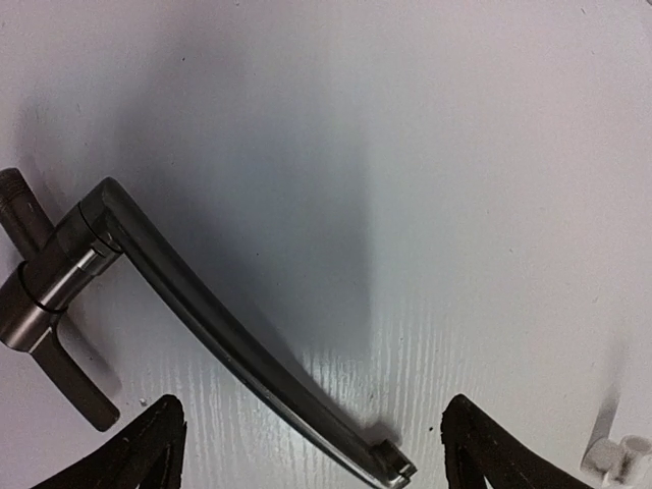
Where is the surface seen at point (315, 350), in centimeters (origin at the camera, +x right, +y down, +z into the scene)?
(-0.1, 5.0, 14.9)

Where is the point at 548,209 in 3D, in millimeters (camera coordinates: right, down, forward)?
(135, -17, 171)

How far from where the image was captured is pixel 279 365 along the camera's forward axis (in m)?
0.13

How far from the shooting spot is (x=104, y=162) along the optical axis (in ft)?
0.43

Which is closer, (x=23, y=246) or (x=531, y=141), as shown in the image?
(x=23, y=246)

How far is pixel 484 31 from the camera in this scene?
0.535ft

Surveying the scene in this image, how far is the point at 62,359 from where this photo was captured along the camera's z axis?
115 mm

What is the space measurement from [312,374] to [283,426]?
0.100 feet

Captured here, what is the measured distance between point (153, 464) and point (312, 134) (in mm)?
137

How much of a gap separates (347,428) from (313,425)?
0.02m

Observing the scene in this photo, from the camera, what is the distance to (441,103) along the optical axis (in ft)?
0.52

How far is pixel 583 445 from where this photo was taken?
0.19 m

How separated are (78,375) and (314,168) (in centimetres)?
13.8

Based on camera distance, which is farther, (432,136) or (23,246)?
(432,136)

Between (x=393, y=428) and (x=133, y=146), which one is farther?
(x=393, y=428)

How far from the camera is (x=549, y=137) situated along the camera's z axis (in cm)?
17.1

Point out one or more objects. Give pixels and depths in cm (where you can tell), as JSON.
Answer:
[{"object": "pipe", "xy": [204, 317], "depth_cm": 12.1}, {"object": "fitting", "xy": [610, 457]}]

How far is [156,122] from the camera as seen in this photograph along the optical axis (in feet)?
0.45
